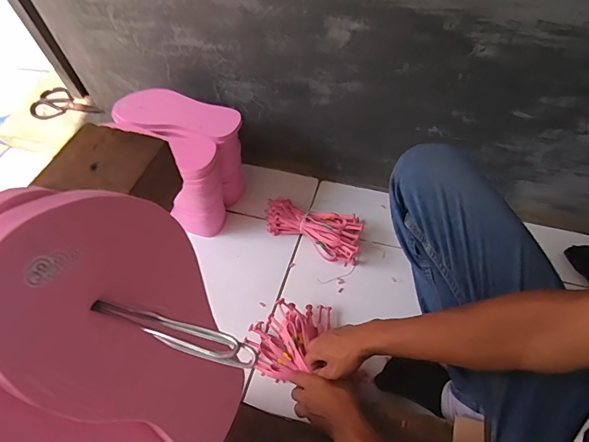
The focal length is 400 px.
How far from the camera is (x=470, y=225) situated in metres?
0.45

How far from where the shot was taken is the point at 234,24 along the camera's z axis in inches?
26.64

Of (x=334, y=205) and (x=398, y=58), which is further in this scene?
(x=334, y=205)

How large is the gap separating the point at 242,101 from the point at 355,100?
0.23 meters

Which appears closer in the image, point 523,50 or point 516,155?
point 523,50

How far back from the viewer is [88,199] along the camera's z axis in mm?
158

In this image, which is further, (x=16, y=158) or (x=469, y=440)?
(x=16, y=158)

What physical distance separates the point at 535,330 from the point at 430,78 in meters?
0.43

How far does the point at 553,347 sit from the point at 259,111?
652 mm

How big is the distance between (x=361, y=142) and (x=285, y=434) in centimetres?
53.7

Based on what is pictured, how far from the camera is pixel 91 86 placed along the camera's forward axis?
3.065 ft

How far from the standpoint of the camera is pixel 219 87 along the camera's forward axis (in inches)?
31.36

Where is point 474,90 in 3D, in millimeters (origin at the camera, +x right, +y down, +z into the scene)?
(288, -209, 606)

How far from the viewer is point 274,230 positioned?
2.729 feet

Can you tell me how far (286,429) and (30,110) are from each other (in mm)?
974

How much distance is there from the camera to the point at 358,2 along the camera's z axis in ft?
1.87

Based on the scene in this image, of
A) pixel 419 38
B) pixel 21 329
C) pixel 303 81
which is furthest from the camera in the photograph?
pixel 303 81

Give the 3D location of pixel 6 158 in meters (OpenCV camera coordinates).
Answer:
(-0.757, -0.165, 1.123)

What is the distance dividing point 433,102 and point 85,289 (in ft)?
2.06

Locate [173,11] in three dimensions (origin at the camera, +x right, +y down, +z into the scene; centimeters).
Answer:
(-20.3, -35.7, 69.6)

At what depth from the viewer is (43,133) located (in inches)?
39.15

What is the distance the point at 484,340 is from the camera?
15.58 inches

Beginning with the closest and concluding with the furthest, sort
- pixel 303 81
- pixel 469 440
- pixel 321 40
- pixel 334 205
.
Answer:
1. pixel 469 440
2. pixel 321 40
3. pixel 303 81
4. pixel 334 205
